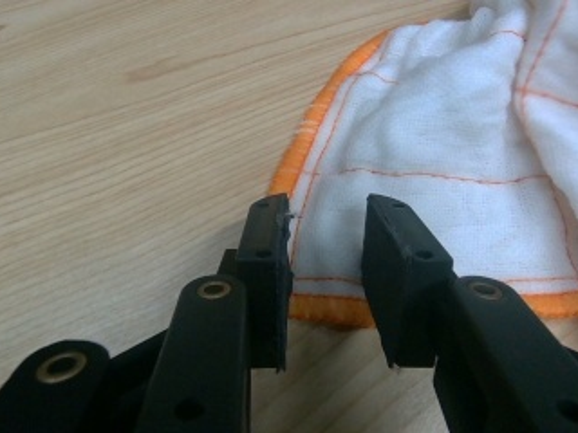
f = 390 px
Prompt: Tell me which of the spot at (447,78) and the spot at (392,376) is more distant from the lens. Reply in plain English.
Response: the spot at (447,78)

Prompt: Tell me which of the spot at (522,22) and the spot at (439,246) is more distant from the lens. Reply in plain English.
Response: the spot at (522,22)

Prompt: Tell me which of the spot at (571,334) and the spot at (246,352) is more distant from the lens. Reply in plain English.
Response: the spot at (571,334)

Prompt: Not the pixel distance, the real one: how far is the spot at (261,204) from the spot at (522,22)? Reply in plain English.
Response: It's about 12.9 cm.

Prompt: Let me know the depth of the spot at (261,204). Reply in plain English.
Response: The spot at (261,204) sits about 9.4 cm away.

